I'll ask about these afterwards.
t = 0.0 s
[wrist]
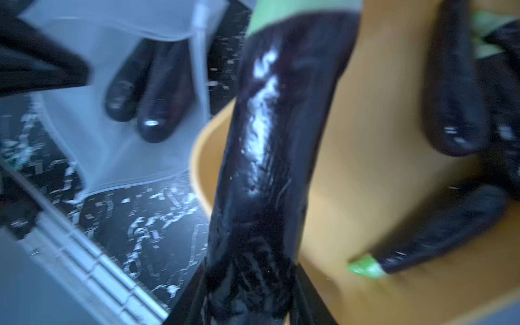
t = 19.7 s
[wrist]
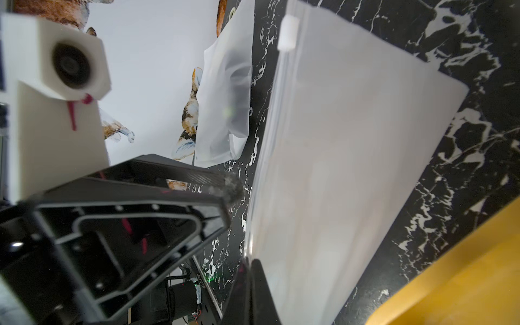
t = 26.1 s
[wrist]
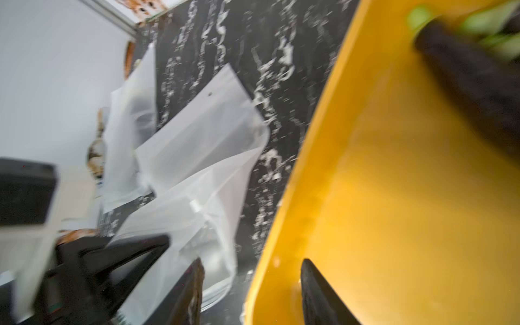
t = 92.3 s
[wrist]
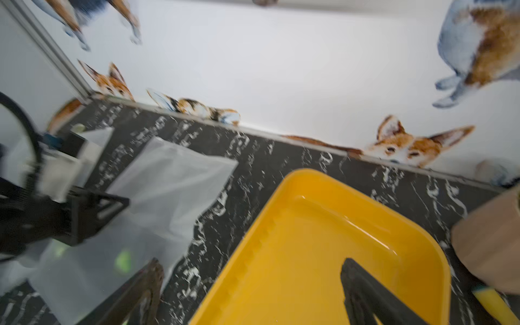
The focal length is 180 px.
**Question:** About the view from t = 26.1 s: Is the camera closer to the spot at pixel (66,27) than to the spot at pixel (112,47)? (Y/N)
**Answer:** Y

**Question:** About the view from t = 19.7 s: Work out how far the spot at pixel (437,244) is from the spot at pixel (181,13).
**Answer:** 68.2 cm

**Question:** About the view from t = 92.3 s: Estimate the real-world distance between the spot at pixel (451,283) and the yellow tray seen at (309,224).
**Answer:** 23.1 cm

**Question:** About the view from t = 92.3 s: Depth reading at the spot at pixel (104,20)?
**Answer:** 39.5 cm

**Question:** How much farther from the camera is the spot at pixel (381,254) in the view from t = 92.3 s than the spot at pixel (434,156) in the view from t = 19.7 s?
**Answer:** 16.0 cm

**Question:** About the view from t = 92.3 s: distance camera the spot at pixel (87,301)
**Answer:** 29.3 cm

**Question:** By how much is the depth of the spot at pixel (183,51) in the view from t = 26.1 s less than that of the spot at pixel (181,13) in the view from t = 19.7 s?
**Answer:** 10.7 cm

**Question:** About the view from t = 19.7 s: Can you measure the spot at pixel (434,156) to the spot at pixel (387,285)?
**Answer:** 11.3 cm

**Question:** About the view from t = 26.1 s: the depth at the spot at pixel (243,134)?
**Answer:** 26.8 cm

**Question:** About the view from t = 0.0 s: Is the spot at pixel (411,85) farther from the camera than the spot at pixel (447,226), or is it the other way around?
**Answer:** the spot at pixel (411,85)

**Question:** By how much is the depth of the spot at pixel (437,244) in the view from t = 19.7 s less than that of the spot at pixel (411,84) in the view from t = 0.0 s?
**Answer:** 5.2 cm

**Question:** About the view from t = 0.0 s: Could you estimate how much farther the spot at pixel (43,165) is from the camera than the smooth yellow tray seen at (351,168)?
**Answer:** 8.1 cm

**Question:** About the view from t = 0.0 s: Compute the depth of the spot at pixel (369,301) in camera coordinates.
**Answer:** 19.1 cm

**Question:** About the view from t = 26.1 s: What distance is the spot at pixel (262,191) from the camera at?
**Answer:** 24.4 cm

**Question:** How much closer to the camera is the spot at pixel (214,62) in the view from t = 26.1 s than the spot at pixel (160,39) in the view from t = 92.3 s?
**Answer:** 5.1 cm

